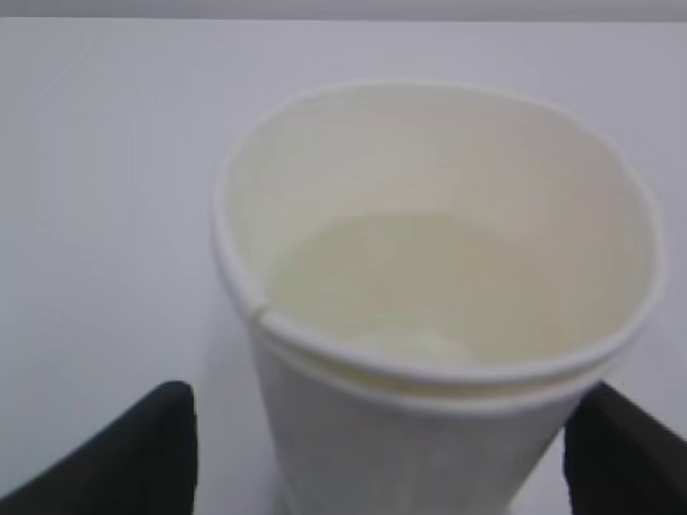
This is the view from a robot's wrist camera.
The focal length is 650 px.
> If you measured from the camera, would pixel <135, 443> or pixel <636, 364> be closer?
pixel <135, 443>
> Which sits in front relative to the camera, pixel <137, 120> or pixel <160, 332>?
pixel <160, 332>
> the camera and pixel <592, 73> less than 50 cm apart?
yes
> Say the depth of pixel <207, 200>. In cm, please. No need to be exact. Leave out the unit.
25
